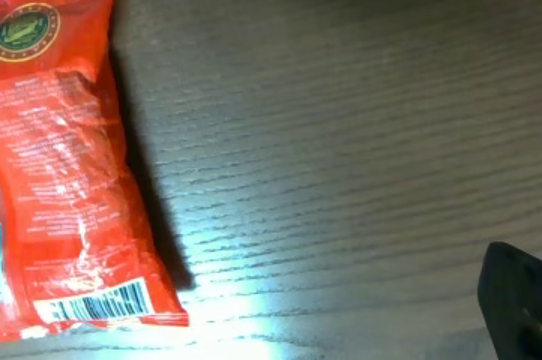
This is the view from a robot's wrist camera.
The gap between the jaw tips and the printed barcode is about one hundred twelve millimetres.
